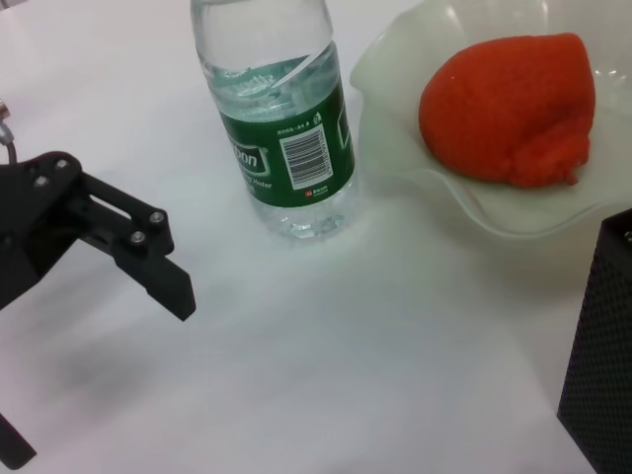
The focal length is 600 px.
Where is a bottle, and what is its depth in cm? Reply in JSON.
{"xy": [267, 51], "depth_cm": 24.2}
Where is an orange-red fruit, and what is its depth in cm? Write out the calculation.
Pixel: (508, 108)
Edge pixels: (419, 119), (595, 107)
Span in the image = √((595 - 419)² + (119 - 107)²) = 176 px
True span ≈ 8.8 cm
Depth = focal length · true span / span in the image = 600 · 8.8 / 176 = 30.0 cm
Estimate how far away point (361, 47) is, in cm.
44.4
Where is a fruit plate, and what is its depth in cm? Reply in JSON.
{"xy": [393, 71], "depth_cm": 33.2}
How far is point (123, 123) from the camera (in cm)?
43.2
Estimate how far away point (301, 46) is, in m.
0.25
